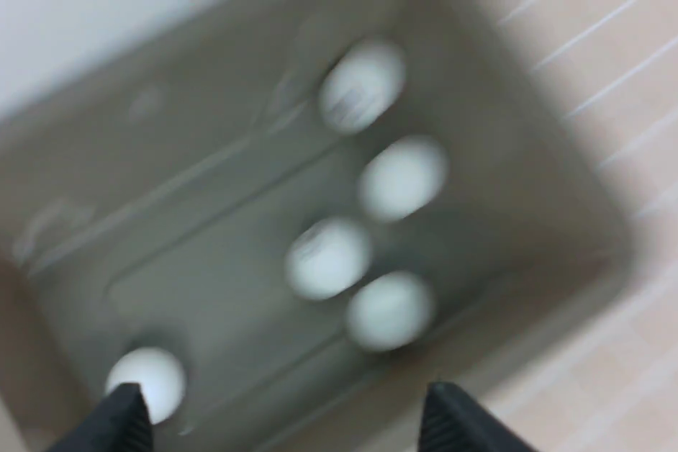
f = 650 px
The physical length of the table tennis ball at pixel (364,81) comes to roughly 0.062 m.
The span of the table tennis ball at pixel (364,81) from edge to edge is 0.040 m.
